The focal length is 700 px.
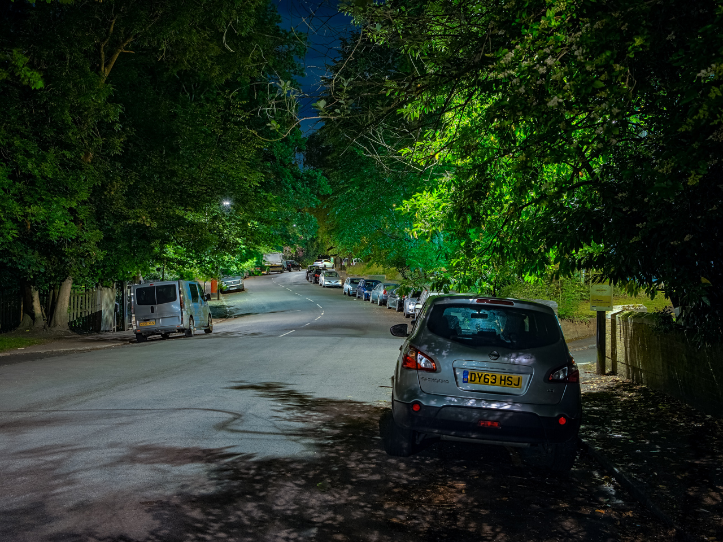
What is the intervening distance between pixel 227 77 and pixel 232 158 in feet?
11.0

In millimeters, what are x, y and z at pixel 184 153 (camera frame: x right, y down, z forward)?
(-7257, -4827, 28680)

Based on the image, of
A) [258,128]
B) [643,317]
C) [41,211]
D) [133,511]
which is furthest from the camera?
[258,128]

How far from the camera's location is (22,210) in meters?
20.2

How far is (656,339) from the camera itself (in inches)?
453

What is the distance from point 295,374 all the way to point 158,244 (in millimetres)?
15648

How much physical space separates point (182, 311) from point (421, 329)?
743 inches

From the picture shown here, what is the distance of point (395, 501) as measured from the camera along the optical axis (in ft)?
18.5

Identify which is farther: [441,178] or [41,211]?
[41,211]

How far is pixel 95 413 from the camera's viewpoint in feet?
30.2

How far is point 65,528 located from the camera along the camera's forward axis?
4.75m

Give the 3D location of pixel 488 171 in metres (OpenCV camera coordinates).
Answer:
(1.70, -1.33, 9.35)

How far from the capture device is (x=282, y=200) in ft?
126

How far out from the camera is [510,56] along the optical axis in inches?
264

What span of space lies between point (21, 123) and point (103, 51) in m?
4.55

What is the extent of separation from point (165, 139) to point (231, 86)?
7806 mm

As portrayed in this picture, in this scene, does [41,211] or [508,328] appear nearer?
[508,328]

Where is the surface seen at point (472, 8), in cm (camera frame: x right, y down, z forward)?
(140, -331, 880)

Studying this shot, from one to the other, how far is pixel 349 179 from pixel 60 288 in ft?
60.1

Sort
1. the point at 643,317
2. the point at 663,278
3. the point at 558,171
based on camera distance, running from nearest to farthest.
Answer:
the point at 663,278 < the point at 558,171 < the point at 643,317

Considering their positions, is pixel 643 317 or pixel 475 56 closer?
pixel 475 56

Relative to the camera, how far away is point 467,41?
8.36m

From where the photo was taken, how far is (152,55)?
88.6ft
